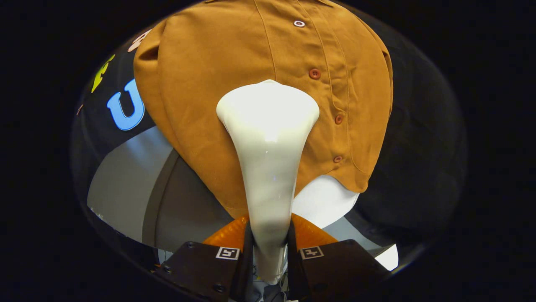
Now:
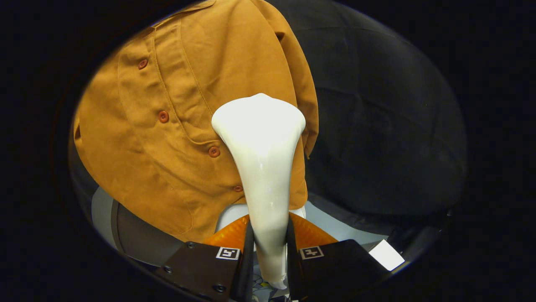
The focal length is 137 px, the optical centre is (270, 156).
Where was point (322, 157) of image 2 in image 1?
hidden
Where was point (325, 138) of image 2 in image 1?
hidden
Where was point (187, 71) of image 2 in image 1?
[337, 50]
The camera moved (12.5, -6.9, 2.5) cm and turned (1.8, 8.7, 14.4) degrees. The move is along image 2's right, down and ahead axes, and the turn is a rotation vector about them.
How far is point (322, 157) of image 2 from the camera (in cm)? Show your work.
Match in image 1: hidden, so can't triangulate
Depth ≈ 72.8 cm
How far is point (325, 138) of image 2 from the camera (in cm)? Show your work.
Match in image 1: hidden, so can't triangulate
Depth ≈ 65.8 cm
